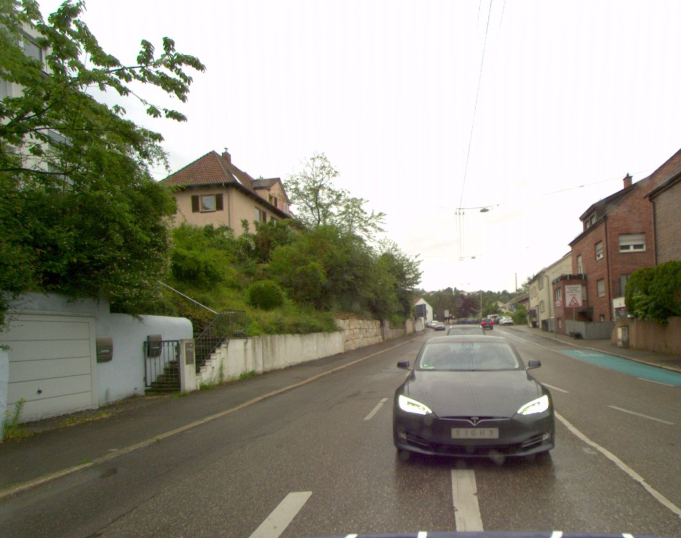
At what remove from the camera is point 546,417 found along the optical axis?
13.3 feet

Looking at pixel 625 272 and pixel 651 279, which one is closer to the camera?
pixel 651 279

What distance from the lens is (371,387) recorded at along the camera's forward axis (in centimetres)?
1140

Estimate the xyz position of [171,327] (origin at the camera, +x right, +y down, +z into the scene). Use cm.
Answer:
(-480, 183, 1298)

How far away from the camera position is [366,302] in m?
35.2

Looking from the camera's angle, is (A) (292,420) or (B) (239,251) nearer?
(A) (292,420)

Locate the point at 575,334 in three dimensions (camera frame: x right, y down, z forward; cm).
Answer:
(1709, 452, 2586)

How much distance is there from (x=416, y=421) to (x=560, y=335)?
31.8 m

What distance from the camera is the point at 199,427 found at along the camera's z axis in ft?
26.7

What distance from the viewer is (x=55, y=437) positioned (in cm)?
795

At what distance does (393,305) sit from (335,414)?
1310 inches

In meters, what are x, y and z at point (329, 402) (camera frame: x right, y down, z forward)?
(-0.23, 3.28, 9.74)

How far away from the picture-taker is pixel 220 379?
41.9 feet

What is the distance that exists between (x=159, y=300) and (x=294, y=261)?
11.4 m

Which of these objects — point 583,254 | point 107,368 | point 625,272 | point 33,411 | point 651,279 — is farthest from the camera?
point 583,254

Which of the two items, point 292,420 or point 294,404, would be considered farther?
point 294,404

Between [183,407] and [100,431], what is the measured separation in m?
1.98

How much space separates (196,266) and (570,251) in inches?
1558

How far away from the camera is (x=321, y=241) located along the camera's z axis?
967 inches

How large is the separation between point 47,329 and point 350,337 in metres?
18.2

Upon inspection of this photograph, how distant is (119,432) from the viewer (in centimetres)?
811

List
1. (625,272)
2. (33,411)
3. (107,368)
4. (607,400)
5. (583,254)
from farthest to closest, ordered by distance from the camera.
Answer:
(583,254), (625,272), (107,368), (33,411), (607,400)

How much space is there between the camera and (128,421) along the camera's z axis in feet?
29.6
